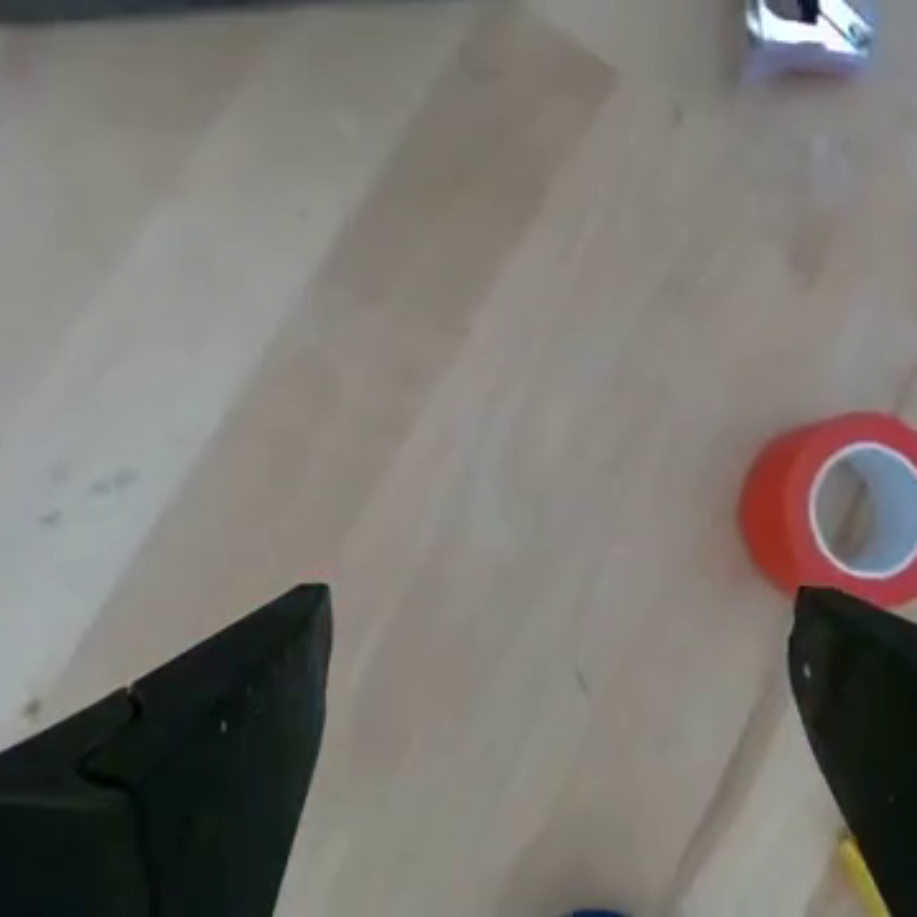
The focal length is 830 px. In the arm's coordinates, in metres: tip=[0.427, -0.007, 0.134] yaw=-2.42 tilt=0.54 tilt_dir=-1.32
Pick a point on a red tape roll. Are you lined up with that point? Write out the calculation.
Red tape roll: pixel (892, 569)
Where the gripper would land: (392, 592)
Error right in the picture: about 0.148 m
Error up in the picture: about 0.007 m
Picture right, in the arm's axes = (cos(yaw), sin(yaw)) = (cos(-2.42), sin(-2.42)) = (-0.751, -0.661)
Picture up, in the arm's axes = (-sin(yaw), cos(yaw)) = (0.661, -0.751)
Move = error right * picture right + error up * picture up = 0.148 * (-0.751, -0.661) + 0.007 * (0.661, -0.751) = (-0.107, -0.103) m
Target = tip + move = (0.427, -0.007) + (-0.107, -0.103) = (0.320, -0.110) m
Length of the move = sqrt((-0.107)^2 + (-0.103)^2) = 0.149 m
Lined up (within 0.02 m)? 0.149 >= 0.02, so no
